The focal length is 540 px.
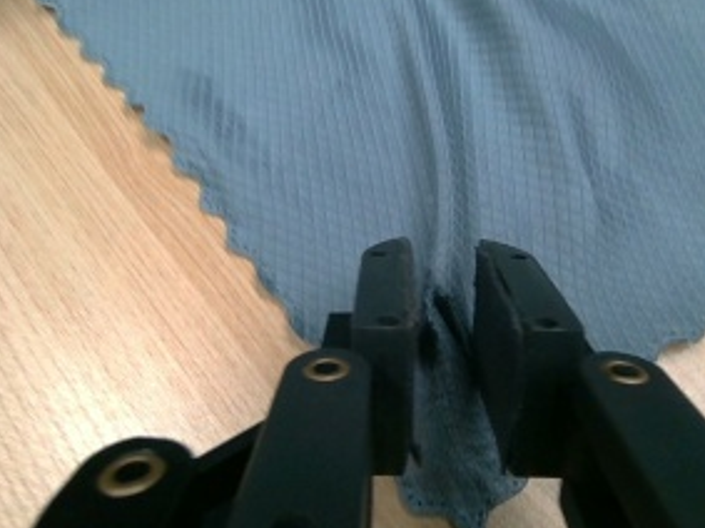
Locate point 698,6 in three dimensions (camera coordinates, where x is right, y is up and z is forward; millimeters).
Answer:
(104, 78, 154)

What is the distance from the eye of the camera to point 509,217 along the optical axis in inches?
4.35

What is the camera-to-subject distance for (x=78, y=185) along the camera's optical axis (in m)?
0.139

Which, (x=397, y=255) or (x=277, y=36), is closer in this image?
(x=397, y=255)

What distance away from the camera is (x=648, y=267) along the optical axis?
11.7 cm

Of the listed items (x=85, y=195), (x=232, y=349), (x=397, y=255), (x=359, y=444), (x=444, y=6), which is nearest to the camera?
(x=359, y=444)

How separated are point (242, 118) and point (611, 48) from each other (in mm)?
105

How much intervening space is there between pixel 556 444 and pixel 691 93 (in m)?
0.116

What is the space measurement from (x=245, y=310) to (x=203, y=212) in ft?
0.093

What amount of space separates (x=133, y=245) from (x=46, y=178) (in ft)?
0.106

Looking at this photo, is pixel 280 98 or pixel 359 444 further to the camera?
pixel 280 98

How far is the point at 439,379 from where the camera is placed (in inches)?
3.71

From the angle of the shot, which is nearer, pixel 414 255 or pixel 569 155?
pixel 414 255

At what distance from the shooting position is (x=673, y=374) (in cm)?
10.5

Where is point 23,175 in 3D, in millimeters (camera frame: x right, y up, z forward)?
(-81, 22, 141)

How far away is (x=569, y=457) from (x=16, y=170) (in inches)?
5.61

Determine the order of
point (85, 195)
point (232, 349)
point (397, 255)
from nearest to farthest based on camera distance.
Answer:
point (397, 255) < point (232, 349) < point (85, 195)

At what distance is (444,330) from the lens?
9.8cm

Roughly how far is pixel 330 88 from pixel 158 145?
47mm

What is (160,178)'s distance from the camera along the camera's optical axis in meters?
0.138

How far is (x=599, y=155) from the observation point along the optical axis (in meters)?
0.131

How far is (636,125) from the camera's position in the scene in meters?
0.135

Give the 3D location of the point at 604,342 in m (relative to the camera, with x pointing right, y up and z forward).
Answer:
(0.046, -0.014, 0.095)
